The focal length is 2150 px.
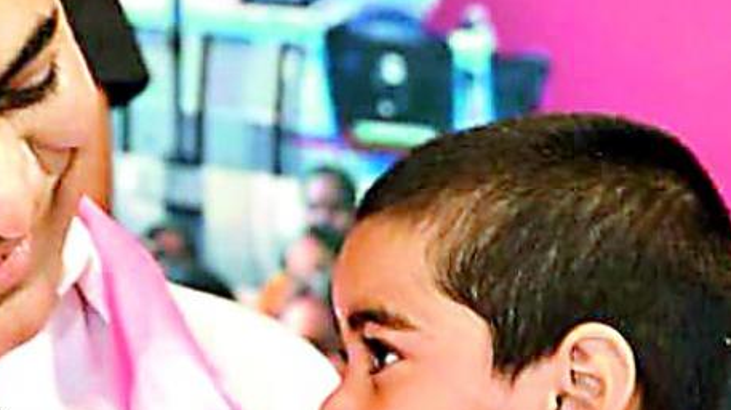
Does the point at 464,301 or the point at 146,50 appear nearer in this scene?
the point at 464,301

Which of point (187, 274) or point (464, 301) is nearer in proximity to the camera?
point (464, 301)

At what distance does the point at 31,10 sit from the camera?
39.3 inches

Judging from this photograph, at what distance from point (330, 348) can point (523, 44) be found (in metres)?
0.42

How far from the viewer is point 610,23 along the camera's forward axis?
2.38 metres

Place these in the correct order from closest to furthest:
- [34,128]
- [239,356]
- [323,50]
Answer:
[34,128] < [239,356] < [323,50]

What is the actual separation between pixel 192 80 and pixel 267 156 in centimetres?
13

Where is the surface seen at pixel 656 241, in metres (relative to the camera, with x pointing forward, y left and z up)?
(1.13, -0.15, -0.02)

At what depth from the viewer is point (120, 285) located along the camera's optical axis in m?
1.16

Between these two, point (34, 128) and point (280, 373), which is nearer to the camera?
point (34, 128)

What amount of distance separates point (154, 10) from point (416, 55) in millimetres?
335

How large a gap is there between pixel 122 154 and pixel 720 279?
156 centimetres

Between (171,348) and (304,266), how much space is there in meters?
1.39

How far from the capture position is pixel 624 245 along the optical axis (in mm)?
1115

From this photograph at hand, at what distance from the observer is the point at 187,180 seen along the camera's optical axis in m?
2.61

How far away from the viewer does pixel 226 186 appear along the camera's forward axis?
8.48ft

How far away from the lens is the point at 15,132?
998 millimetres

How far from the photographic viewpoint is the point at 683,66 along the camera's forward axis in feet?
7.74

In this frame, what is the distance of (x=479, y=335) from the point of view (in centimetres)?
112

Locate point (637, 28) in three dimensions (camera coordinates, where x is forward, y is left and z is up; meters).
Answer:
(2.37, -0.30, 0.19)

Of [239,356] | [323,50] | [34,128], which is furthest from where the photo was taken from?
[323,50]

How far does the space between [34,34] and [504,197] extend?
269 millimetres

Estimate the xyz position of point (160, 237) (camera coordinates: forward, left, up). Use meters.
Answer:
(2.60, 0.25, -0.04)
